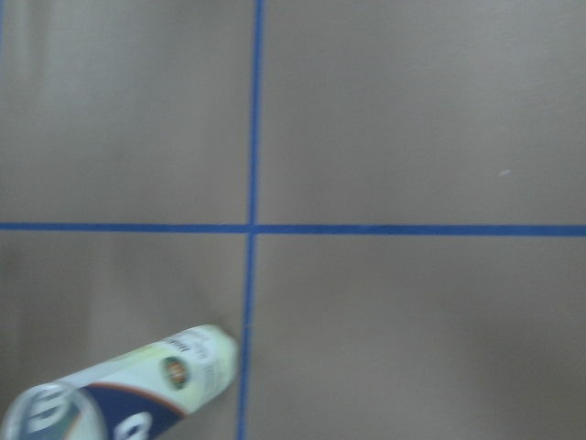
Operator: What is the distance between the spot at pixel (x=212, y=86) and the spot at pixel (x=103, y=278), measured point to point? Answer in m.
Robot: 0.27
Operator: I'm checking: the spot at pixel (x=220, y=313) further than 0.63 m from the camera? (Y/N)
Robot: N
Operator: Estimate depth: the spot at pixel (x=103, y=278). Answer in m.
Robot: 0.53
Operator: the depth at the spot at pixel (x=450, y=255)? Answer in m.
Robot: 0.40
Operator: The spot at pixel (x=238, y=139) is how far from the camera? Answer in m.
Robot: 0.48
